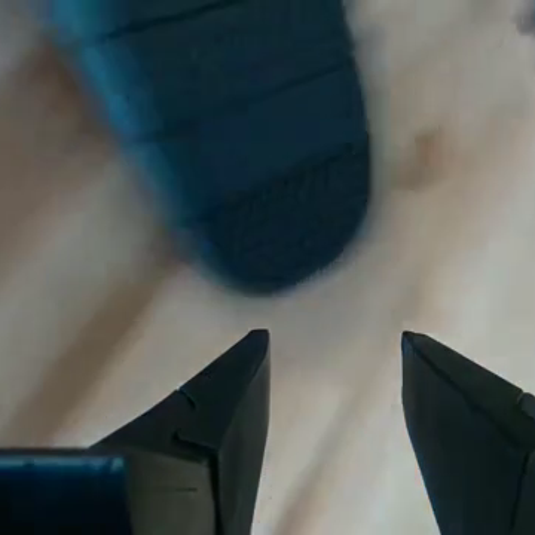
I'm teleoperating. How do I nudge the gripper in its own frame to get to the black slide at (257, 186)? Left by 0.025 metres; up by 0.026 metres; forward by 0.068 metres
